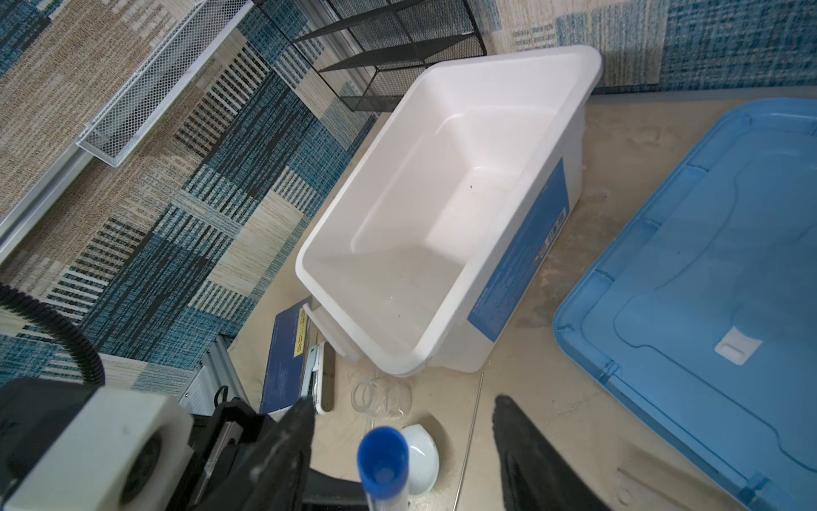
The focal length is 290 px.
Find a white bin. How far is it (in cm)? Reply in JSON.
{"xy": [458, 196], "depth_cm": 49.3}
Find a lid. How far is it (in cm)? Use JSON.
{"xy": [687, 318], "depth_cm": 27.0}
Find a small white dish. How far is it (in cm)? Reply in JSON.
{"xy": [424, 456], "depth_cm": 33.3}
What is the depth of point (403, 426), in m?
0.38
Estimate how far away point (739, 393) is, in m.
0.23
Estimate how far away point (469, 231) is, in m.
0.45
